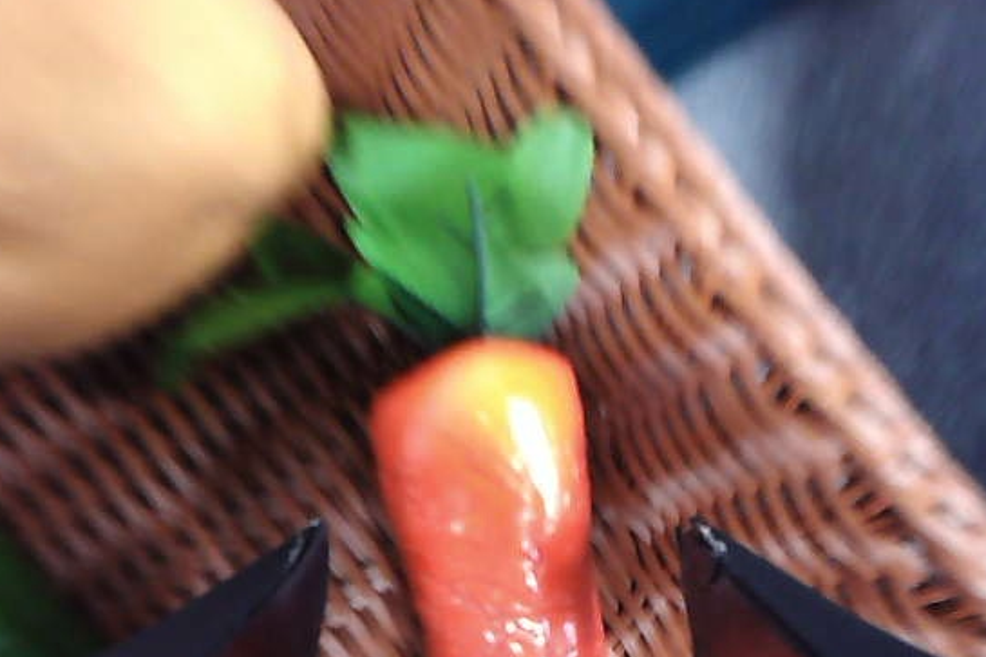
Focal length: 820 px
If a spotlight sweeping sideways lit the carrot first and then the potato, which way was it moving, left or right?
[A] right
[B] left
=> B
In normalised coordinates running from -1 at the right edge to +1 at the left edge, is the potato's horizontal coordinate positive or negative?
[A] positive
[B] negative
=> A
If y grows downward from the top of the photo, does the potato have a bigger y than the carrot?
[A] no
[B] yes
=> A
